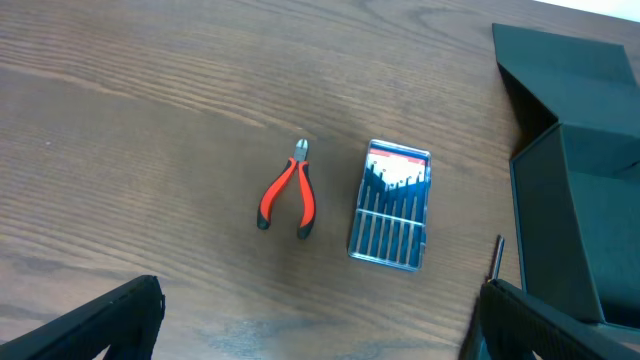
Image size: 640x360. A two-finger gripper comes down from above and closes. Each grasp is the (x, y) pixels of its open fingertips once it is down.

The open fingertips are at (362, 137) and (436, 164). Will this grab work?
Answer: No

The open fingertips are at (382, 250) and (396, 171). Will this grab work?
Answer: No

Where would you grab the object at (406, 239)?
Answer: [[349, 191], [432, 212]]

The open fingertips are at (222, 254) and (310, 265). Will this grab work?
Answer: No

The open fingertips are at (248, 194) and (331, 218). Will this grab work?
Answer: Yes

